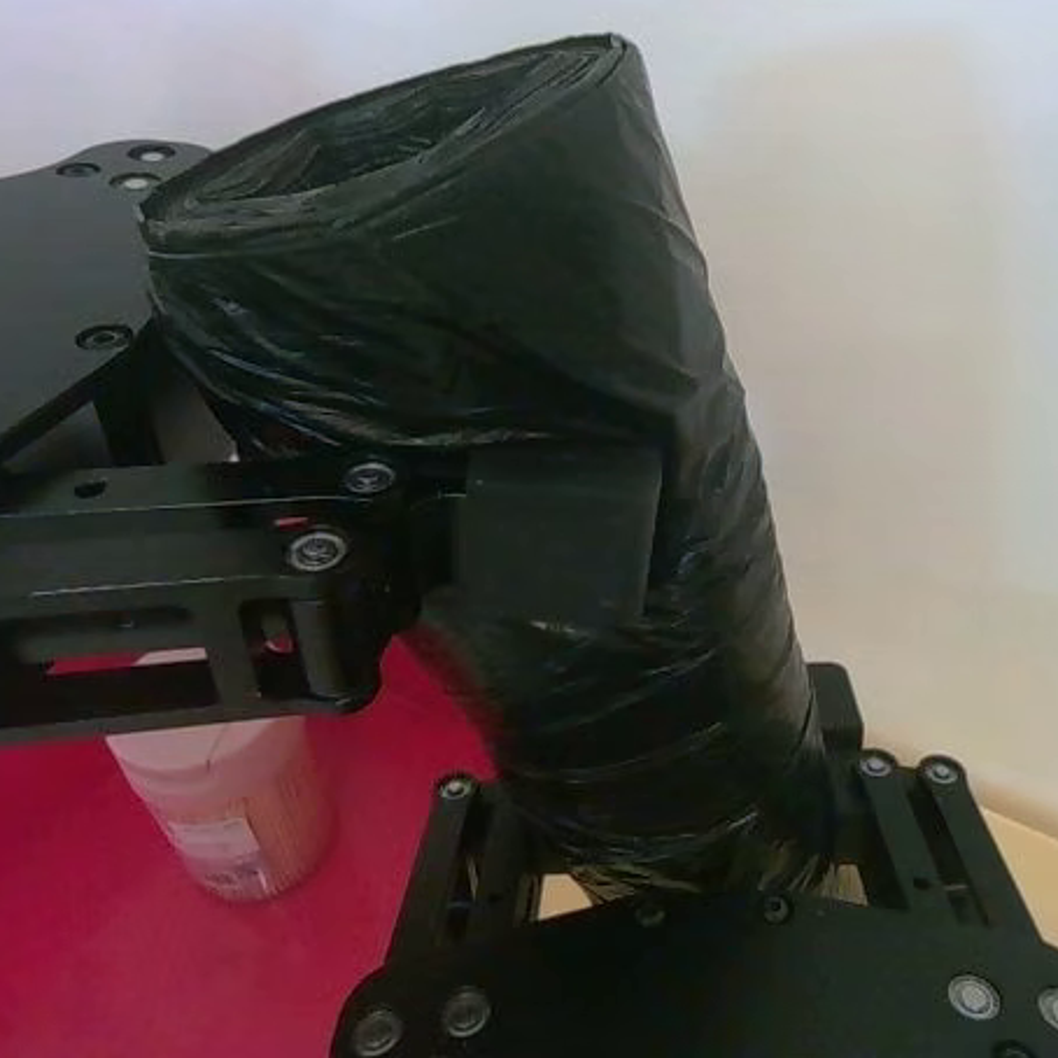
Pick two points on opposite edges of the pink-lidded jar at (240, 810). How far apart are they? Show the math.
Actual size ≈ 5.3 cm
Endpoints: (156, 820), (330, 801)
Size in pixels = √((330 − 156)² + (820 − 801)²) = 175 px
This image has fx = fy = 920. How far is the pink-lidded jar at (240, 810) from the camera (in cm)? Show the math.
Distance from the camera = focal length × actual size ÷ size in pixels = 920 × 5.3 ÷ 175 = 27.9 cm
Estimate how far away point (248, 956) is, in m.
0.28
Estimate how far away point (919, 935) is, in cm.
10.5
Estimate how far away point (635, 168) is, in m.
0.08
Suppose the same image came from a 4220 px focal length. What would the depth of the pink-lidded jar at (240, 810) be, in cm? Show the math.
Distance from the camera = focal length × actual size ÷ size in pixels = 4220 × 5.3 ÷ 175 = 127.8 cm
